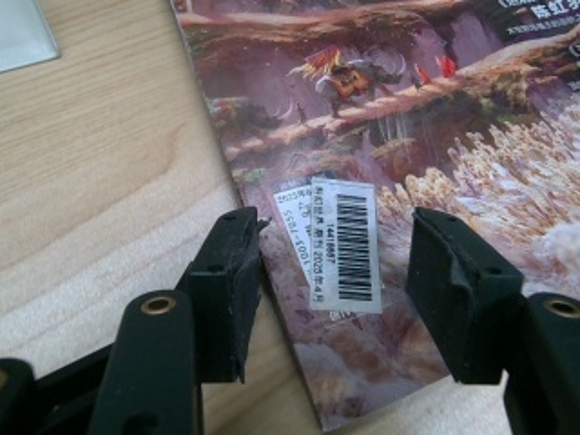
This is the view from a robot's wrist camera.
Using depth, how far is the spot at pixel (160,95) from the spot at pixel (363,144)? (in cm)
7.1 centimeters
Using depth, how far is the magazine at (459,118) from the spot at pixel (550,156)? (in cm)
3.2 centimeters
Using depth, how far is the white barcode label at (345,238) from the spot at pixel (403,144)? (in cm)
3.9 centimeters
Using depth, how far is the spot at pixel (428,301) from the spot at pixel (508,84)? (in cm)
10.6 centimeters
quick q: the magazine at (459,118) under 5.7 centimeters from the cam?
no
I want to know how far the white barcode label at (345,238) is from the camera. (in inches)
3.9 inches
